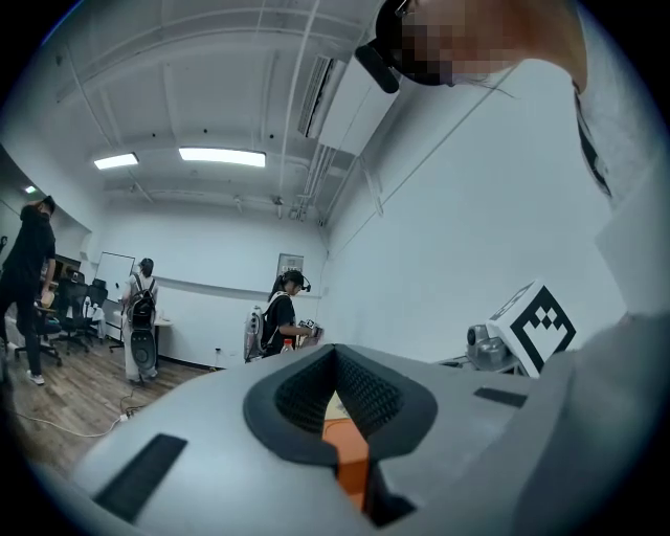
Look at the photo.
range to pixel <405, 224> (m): 1.15
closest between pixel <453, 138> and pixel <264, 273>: pixel <453, 138>
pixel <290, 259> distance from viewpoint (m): 2.96
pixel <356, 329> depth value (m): 1.67
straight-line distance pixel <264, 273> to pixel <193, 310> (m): 1.48
